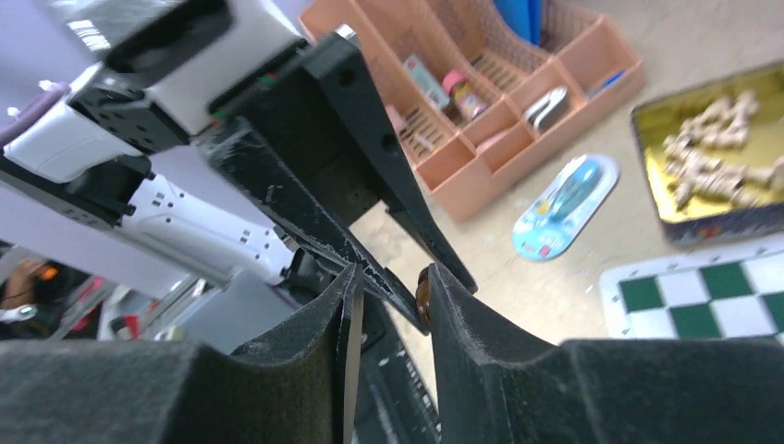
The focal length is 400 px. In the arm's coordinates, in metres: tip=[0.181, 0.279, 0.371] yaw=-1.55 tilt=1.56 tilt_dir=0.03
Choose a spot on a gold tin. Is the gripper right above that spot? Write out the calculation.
Gold tin: at (709, 217)
Where the gripper would land: (592, 434)
Gap right in the picture ≈ 0.163 m
Gap up in the picture ≈ 0.161 m
Picture right, in the arm's axes = (cos(yaw), sin(yaw)) = (cos(-1.55), sin(-1.55)) = (0.021, -1.000)
Picture up, in the arm's axes = (-sin(yaw), cos(yaw)) = (1.000, 0.021)
Move = gap right × picture right + gap up × picture up = 0.163 × (0.021, -1.000) + 0.161 × (1.000, 0.021) = (0.164, -0.160) m
Goal = tip + move = (0.181, 0.279) + (0.164, -0.160) = (0.345, 0.119) m
Length of the move = √(0.164² + (-0.160)²) = 0.229 m
Lined up (within 0.02 m)? 0.229 ≥ 0.02, so no
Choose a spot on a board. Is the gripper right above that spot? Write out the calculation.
Board: at (706, 293)
Where the gripper would land: (592, 434)
Gap right in the picture ≈ 0.140 m
Gap up in the picture ≈ 0.112 m
Picture right, in the arm's axes = (cos(yaw), sin(yaw)) = (cos(-1.55), sin(-1.55)) = (0.021, -1.000)
Picture up, in the arm's axes = (-sin(yaw), cos(yaw)) = (1.000, 0.021)
Move = gap right × picture right + gap up × picture up = 0.140 × (0.021, -1.000) + 0.112 × (1.000, 0.021) = (0.115, -0.138) m
Goal = tip + move = (0.181, 0.279) + (0.115, -0.138) = (0.296, 0.141) m
Length of the move = √(0.115² + (-0.138)²) = 0.180 m
Lined up (within 0.02 m)? 0.180 ≥ 0.02, so no
